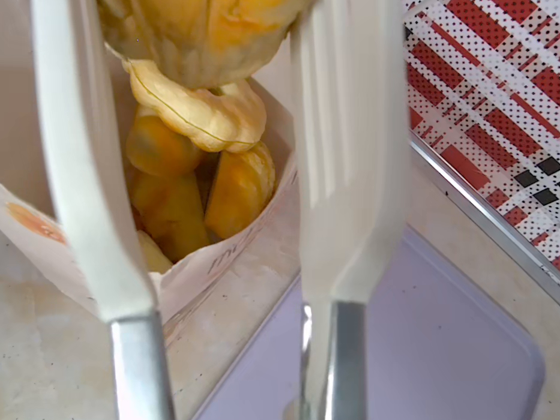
More than 90 centimeters between the camera and pixel (449,399)?
no
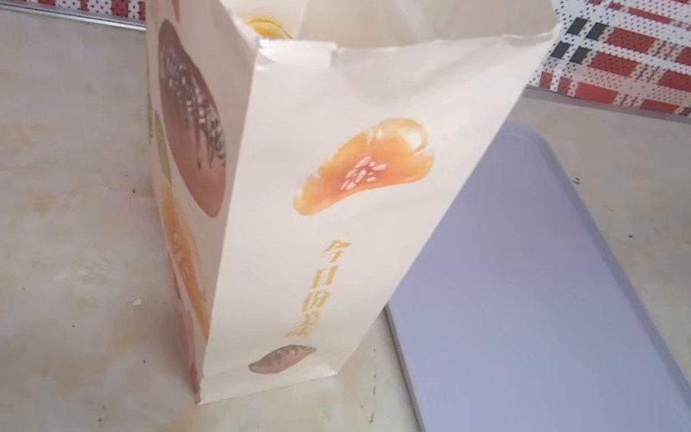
More than 7 centimeters between the camera and pixel (216,156)?
yes
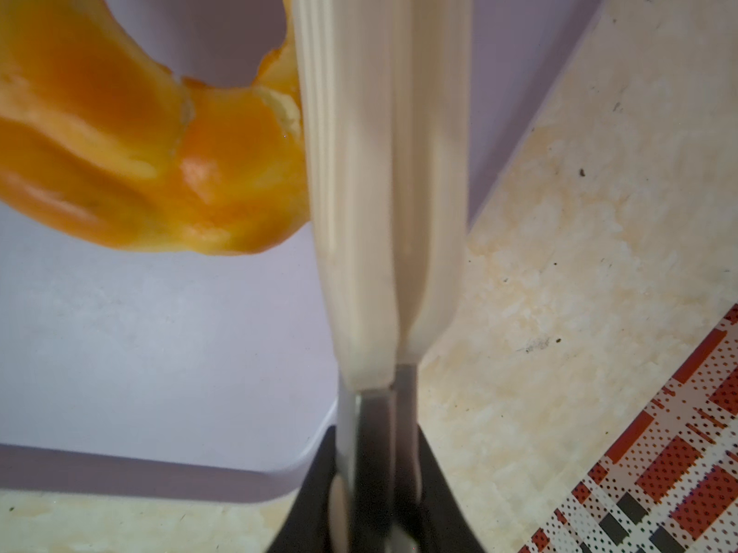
More than 20 centimeters between the camera and pixel (606,485)?
yes
